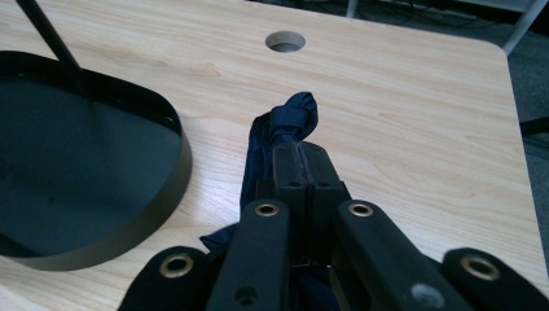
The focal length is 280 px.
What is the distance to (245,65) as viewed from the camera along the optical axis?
318 millimetres

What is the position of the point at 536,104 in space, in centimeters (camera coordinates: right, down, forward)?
(117.8, -22.8, 125.5)

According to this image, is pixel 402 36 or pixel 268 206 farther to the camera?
pixel 402 36

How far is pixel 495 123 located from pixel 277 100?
0.666ft

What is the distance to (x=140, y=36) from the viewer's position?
0.359m

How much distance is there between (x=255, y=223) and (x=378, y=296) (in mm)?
30

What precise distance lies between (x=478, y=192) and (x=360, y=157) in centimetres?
9.1

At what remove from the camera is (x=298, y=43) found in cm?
35.6

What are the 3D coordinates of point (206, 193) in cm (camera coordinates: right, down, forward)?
(-5.2, 3.0, 21.7)

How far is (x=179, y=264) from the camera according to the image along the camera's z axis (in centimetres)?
6.0

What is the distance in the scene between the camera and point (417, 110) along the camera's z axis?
10.58 inches

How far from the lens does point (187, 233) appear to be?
198 mm

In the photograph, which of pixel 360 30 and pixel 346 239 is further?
pixel 360 30

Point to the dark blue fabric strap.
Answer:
[285, 123]

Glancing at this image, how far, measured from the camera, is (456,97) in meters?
0.279

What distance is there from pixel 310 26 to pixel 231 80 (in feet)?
0.473

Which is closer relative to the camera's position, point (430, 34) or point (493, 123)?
point (493, 123)

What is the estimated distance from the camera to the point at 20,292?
177mm
